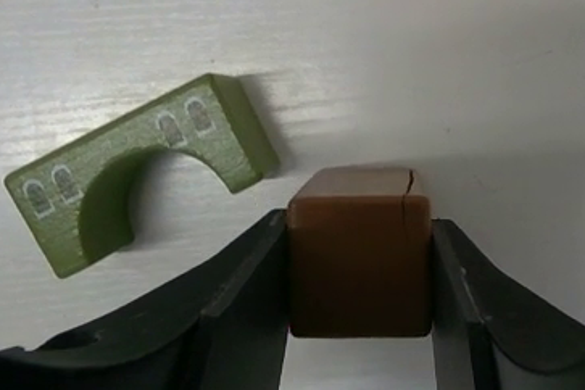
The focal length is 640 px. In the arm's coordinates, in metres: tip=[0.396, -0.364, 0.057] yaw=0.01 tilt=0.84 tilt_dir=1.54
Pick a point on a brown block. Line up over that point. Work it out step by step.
Brown block: pixel (356, 219)
Spot straight below the gripper: (357, 228)
Gap right in the picture ≈ 0.000 m
Gap up in the picture ≈ 0.005 m
Picture right, in the arm's axes = (cos(yaw), sin(yaw)) = (cos(0.01), sin(0.01)) = (1.000, 0.010)
Picture up, in the arm's axes = (-sin(yaw), cos(yaw)) = (-0.010, 1.000)
Move = gap right * picture right + gap up * picture up = 0.000 * (1.000, 0.010) + 0.005 * (-0.010, 1.000) = (0.000, 0.005) m
New position = tip + move = (0.396, -0.364) + (0.000, 0.005) = (0.396, -0.359) m
Length of the move = sqrt(0.000^2 + 0.005^2) = 0.005 m
Lined up before the move (within 0.02 m)? 0.005 < 0.02, so yes
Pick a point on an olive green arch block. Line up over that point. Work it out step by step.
Olive green arch block: pixel (70, 195)
Spot straight below the gripper: (357, 228)
Gap right in the picture ≈ -0.072 m
Gap up in the picture ≈ 0.007 m
Picture right, in the arm's axes = (cos(yaw), sin(yaw)) = (cos(0.01), sin(0.01)) = (1.000, 0.010)
Picture up, in the arm's axes = (-sin(yaw), cos(yaw)) = (-0.010, 1.000)
Move = gap right * picture right + gap up * picture up = -0.072 * (1.000, 0.010) + 0.007 * (-0.010, 1.000) = (-0.072, 0.006) m
New position = tip + move = (0.396, -0.364) + (-0.072, 0.006) = (0.324, -0.358) m
Length of the move = sqrt((-0.072)^2 + 0.006^2) = 0.072 m
Lined up before the move (within 0.02 m)? 0.072 >= 0.02, so no
